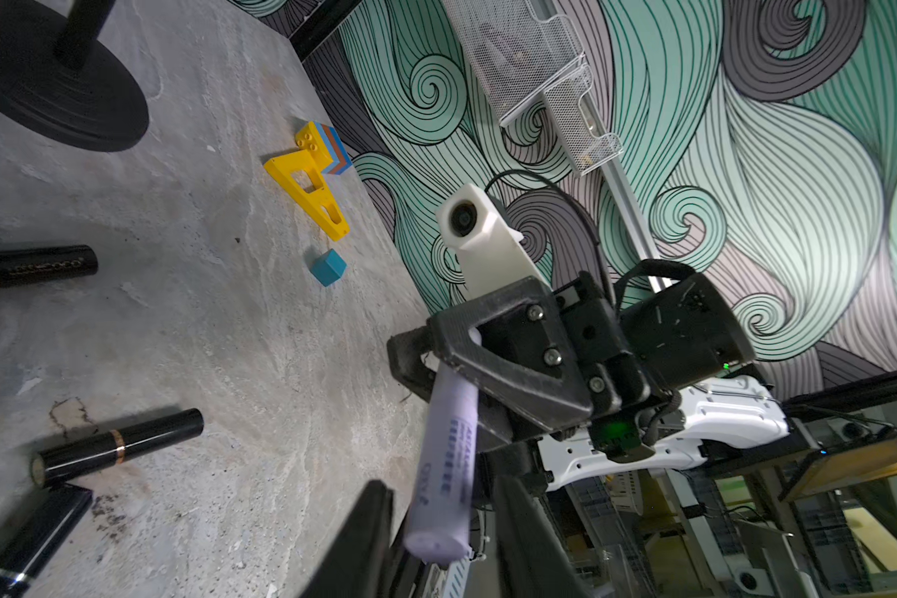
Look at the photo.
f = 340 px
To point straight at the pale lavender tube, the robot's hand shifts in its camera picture up.
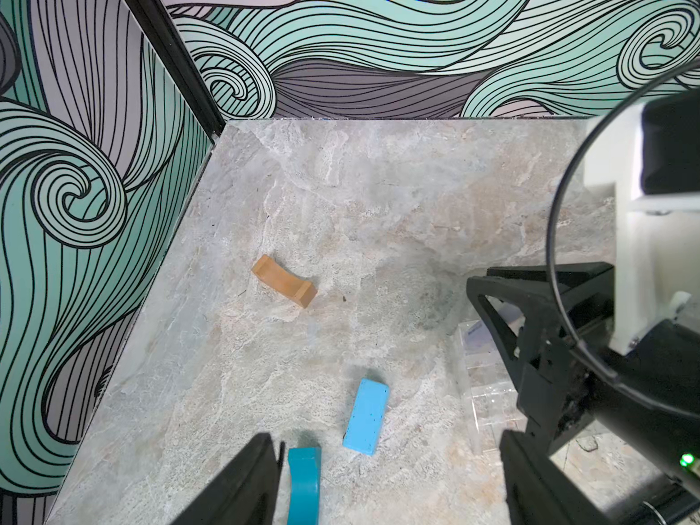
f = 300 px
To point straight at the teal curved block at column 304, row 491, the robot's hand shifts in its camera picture down.
